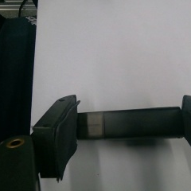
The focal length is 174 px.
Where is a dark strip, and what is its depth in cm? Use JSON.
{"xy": [134, 122], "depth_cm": 8.7}
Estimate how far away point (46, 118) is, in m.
0.067
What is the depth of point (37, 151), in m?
0.061
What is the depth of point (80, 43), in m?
0.144
